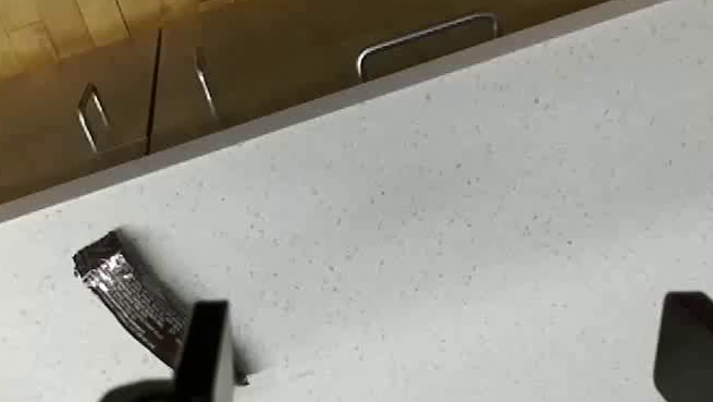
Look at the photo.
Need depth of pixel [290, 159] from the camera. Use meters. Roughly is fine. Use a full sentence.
Seen from the camera, pixel [290, 159] lies at a depth of 0.46 m.
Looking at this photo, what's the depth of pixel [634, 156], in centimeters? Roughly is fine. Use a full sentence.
Relative to the camera, pixel [634, 156] sits at a depth of 51 cm.
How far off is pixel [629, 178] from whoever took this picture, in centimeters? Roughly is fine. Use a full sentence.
Pixel [629, 178] is at a depth of 51 cm.
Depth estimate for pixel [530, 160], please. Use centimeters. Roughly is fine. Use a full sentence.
The distance between the lens and pixel [530, 160] is 50 cm.
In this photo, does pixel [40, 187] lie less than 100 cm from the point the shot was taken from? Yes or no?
Yes
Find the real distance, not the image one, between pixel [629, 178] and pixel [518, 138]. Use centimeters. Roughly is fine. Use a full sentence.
The distance of pixel [629, 178] from pixel [518, 138] is about 8 cm.
